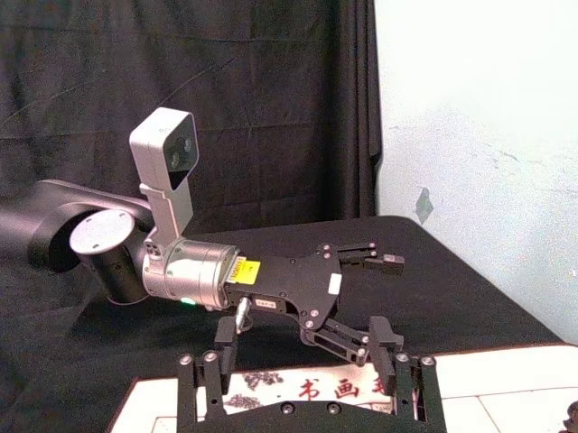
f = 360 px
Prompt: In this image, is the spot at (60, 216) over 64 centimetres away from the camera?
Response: no

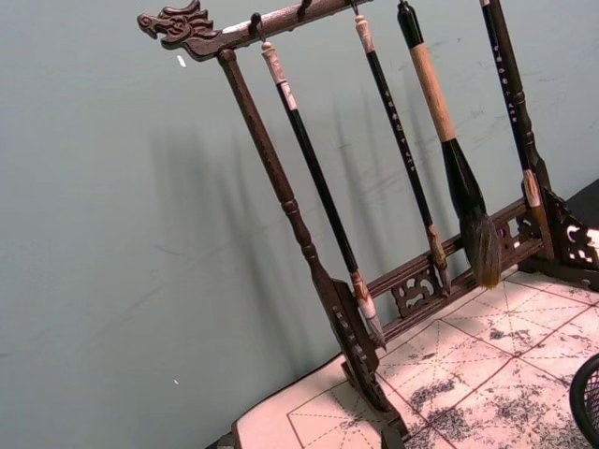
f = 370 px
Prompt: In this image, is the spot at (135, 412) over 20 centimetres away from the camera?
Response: yes

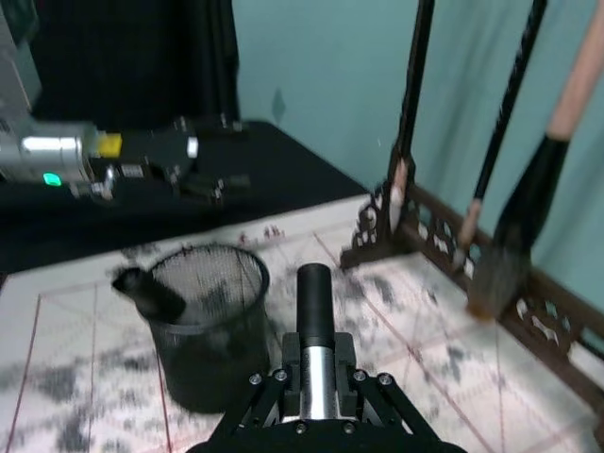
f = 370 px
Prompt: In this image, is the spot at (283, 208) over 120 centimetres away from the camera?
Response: no

